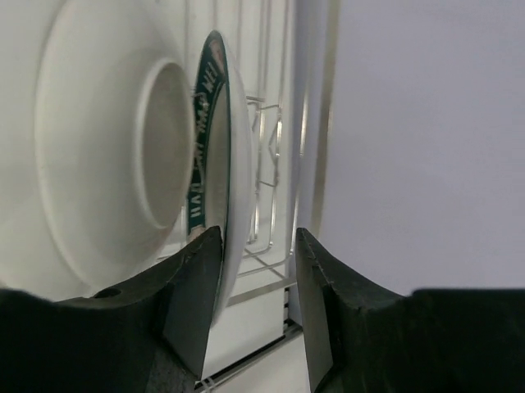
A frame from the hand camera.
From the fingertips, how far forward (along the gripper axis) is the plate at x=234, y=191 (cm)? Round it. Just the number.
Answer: 1
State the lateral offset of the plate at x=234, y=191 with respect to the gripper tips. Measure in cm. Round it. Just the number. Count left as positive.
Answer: +1
